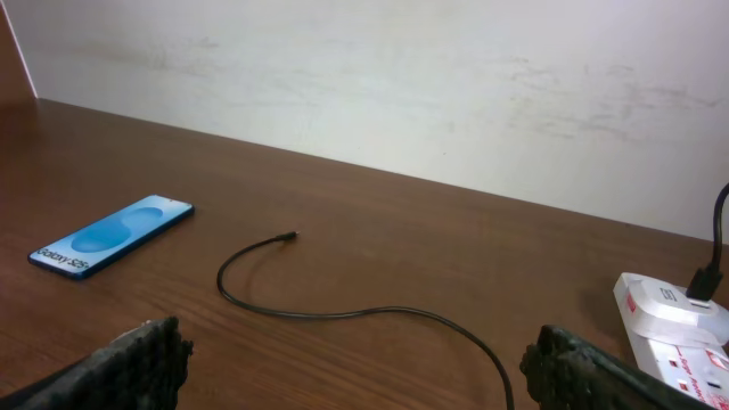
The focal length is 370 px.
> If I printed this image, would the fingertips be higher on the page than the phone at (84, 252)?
No.
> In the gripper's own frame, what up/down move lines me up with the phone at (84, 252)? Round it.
You'd move 14 centimetres down.
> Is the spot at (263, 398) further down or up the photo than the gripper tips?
The spot at (263, 398) is further down in the photo.
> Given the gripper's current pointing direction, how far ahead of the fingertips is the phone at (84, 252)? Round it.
Approximately 26 centimetres.
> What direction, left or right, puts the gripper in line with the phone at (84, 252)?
It's left for the phone at (84, 252).
